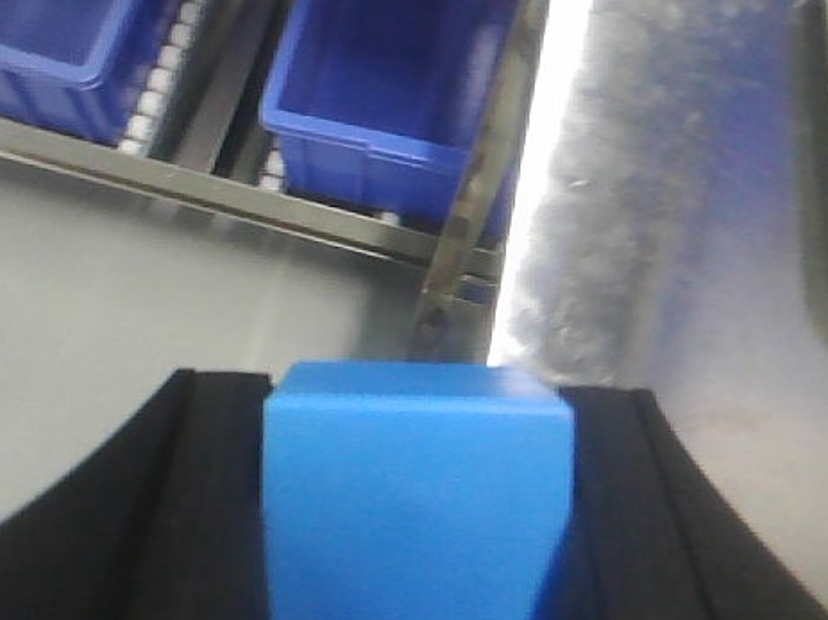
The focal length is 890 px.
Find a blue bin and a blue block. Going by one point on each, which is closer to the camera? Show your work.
Blue bin: pixel (380, 83), depth ≈ 107.8 cm
Blue block: pixel (419, 479), depth ≈ 9.2 cm
Comparison: 9.2 < 107.8
Answer: blue block
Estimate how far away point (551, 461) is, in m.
0.09
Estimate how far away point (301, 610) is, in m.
0.10
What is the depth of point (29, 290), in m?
1.13
